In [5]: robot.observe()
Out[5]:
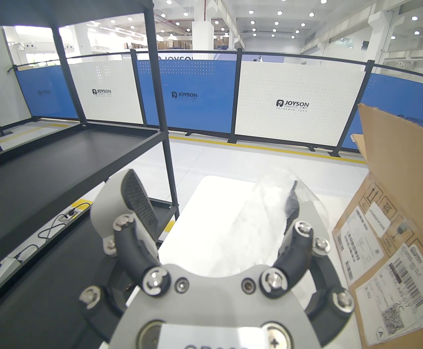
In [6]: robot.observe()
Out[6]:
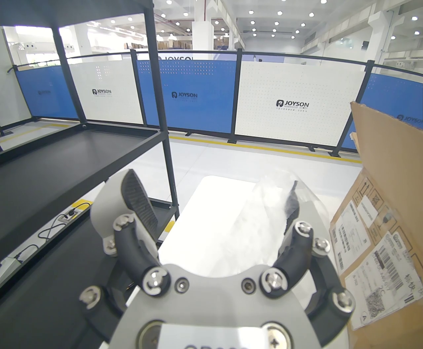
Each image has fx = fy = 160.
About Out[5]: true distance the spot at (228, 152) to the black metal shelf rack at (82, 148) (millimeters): 1801
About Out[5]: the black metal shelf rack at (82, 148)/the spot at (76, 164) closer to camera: spot at (76, 164)
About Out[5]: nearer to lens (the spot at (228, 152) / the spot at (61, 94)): spot at (228, 152)
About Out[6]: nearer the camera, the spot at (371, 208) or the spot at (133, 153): spot at (371, 208)
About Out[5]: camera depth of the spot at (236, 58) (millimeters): 1896
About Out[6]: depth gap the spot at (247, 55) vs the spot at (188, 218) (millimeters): 1571
